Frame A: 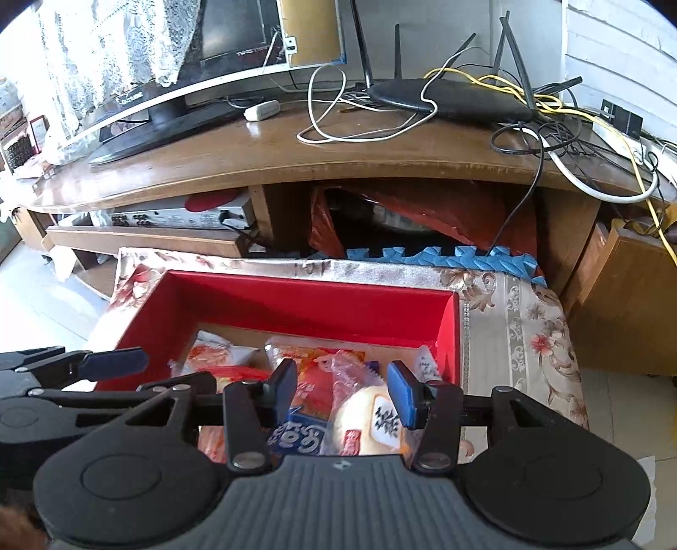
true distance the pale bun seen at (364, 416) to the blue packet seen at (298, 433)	5.0 cm
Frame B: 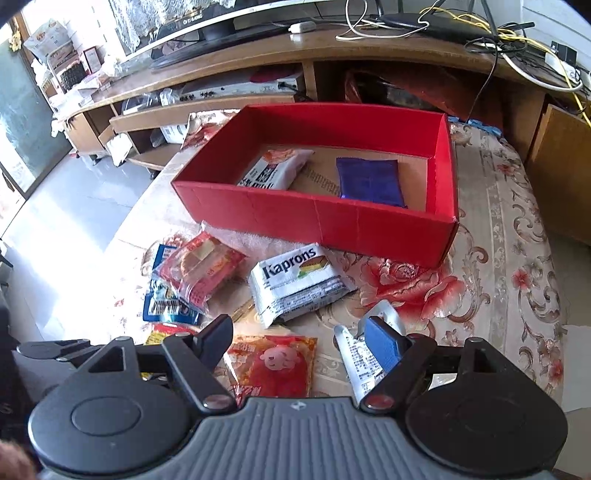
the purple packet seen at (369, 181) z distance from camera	29.3 cm
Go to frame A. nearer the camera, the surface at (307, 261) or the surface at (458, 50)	The surface at (307, 261)
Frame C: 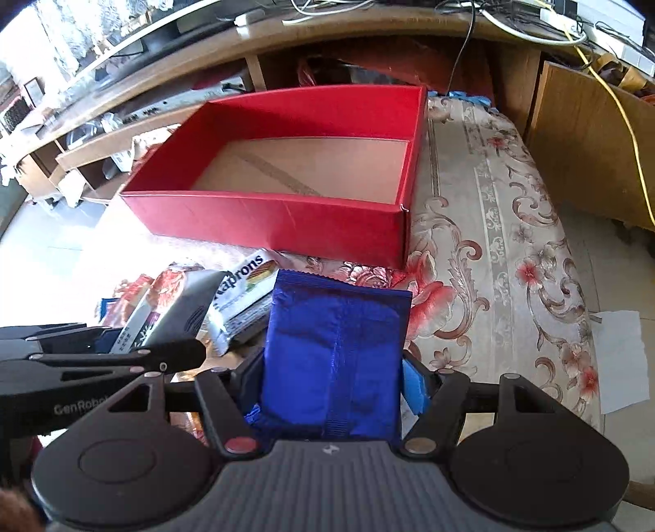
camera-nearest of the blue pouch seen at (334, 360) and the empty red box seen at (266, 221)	The blue pouch
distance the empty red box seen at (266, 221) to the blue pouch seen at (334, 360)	13.4 cm
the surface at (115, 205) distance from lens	36.2 cm
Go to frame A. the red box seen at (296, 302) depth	27.6 cm
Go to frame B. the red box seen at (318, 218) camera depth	23.4 cm
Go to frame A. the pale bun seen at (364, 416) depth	18.2 cm
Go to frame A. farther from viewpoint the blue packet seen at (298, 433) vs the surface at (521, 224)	The surface at (521, 224)
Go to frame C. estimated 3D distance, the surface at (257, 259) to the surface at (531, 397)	21.3 cm
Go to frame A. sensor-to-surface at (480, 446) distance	21.0 cm
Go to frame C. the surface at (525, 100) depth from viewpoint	34.7 cm
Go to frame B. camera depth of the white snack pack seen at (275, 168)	32.0 cm
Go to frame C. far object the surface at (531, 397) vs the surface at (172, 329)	The surface at (172, 329)
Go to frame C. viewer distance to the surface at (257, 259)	24.0 cm
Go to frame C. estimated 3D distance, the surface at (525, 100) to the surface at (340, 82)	30.7 cm
